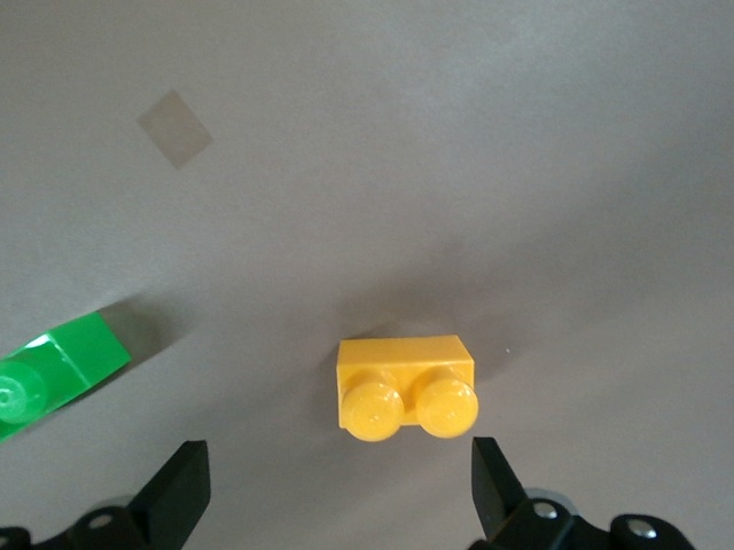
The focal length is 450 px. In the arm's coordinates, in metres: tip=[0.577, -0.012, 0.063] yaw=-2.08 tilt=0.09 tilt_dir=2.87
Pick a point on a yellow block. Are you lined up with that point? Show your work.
Yellow block: at (404, 389)
Going straight down, the gripper lands at: (344, 421)
Gap right in the image ≈ 0.026 m
Gap up in the image ≈ 0.007 m
Image right, in the arm's axes = (cos(yaw), sin(yaw)) = (cos(-2.08), sin(-2.08)) = (-0.487, -0.873)
Image up, in the arm's axes = (-sin(yaw), cos(yaw)) = (0.873, -0.487)
Move = gap right × image right + gap up × image up = 0.026 × (-0.487, -0.873) + 0.007 × (0.873, -0.487) = (-0.007, -0.026) m
Target = tip + move = (0.577, -0.012) + (-0.007, -0.026) = (0.570, -0.038) m
Distance to move = √((-0.007)² + (-0.026)²) = 0.027 m
Lined up (within 0.02 m)? 0.027 ≥ 0.02, so no
